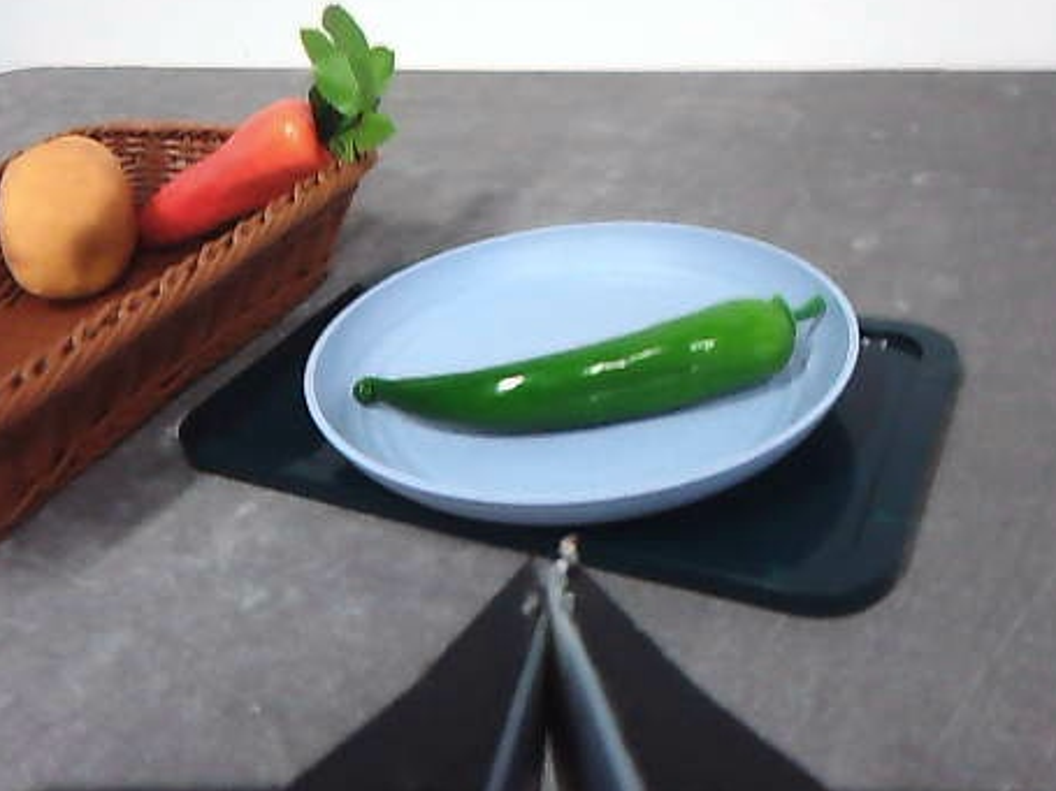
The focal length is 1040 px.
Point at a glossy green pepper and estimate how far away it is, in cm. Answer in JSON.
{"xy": [590, 369], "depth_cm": 35.9}
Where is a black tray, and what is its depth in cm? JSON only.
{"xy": [836, 497], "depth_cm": 33.1}
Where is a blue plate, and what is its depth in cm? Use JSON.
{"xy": [460, 311], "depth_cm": 44.5}
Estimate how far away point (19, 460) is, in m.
0.343
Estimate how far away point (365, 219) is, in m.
0.580
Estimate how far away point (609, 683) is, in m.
0.097
